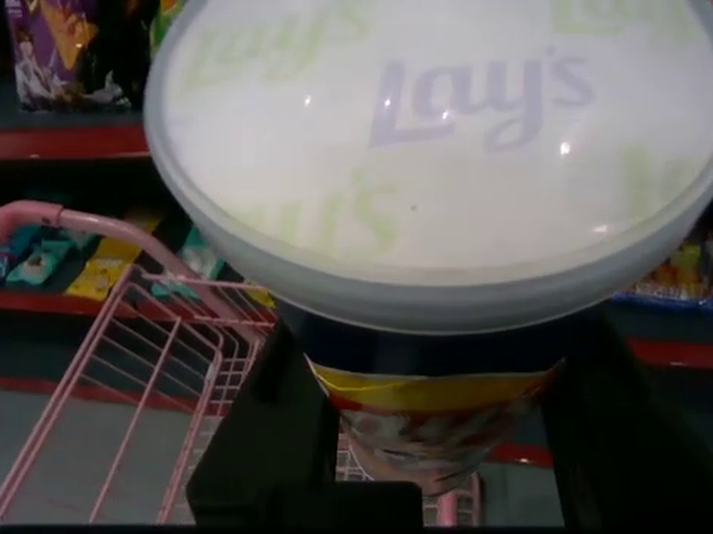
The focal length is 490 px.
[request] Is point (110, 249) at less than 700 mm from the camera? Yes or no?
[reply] no
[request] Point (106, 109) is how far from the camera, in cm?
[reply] 69.5 cm
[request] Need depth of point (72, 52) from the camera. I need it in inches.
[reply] 26.0 in
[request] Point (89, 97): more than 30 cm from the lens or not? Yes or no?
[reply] yes
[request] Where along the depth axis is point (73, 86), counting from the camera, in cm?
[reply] 68.1 cm
